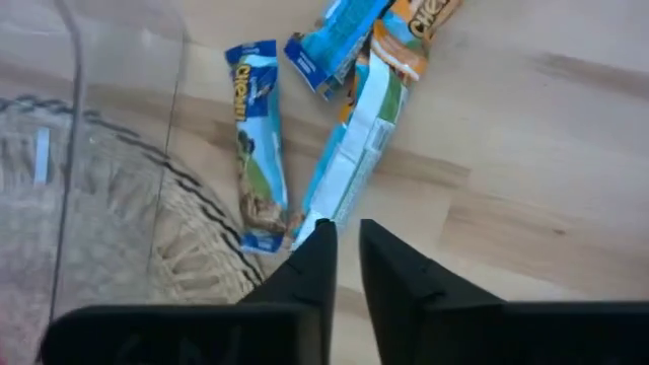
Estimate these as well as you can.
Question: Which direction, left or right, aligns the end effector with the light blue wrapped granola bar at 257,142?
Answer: left

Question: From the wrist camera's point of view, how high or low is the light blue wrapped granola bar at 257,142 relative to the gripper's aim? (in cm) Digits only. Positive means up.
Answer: +0.8

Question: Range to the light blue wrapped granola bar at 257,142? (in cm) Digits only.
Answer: 19.5

